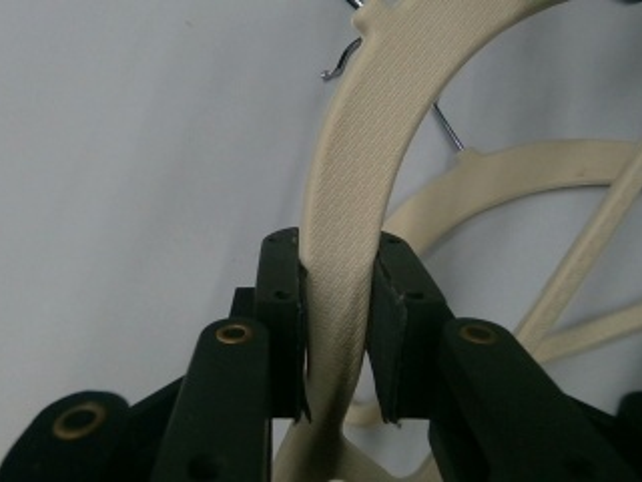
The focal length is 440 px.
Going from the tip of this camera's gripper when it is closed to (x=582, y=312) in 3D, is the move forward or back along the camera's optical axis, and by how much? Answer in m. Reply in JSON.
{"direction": "forward", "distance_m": 0.025}

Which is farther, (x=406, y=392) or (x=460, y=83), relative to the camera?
(x=460, y=83)

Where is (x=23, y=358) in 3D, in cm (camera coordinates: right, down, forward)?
(-12.5, 4.9, 17.3)

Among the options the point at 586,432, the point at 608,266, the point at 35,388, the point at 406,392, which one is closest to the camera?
the point at 586,432

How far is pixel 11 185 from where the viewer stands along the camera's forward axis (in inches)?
8.29

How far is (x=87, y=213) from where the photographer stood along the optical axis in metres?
0.194

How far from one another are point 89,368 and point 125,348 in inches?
0.67

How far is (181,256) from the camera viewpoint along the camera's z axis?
0.176m

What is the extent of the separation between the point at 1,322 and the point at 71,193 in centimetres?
6.6

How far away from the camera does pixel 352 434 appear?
5.43 inches

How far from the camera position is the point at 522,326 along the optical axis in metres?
0.136

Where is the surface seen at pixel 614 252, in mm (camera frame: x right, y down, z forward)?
(92, 3, 144)

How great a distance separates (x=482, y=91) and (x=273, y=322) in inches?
5.71

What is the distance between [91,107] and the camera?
0.719ft

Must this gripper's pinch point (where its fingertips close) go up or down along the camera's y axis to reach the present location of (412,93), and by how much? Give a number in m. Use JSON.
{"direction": "up", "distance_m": 0.034}

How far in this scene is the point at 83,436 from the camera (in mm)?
51

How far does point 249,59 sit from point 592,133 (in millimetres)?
147

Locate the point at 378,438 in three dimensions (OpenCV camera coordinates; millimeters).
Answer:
(17, 61, 136)

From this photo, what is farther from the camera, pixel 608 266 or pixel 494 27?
pixel 608 266

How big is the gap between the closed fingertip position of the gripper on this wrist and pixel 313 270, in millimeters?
35

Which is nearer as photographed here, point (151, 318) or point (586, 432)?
point (586, 432)

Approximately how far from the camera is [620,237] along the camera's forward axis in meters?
0.145

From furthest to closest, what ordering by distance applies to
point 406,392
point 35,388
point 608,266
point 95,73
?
point 95,73
point 35,388
point 608,266
point 406,392

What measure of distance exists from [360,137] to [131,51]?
205 millimetres

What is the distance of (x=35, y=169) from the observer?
8.32 inches

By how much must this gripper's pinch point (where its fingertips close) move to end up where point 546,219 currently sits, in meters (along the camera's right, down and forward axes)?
(0.075, -0.015, 0.038)

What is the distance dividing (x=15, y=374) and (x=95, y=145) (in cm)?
11.1
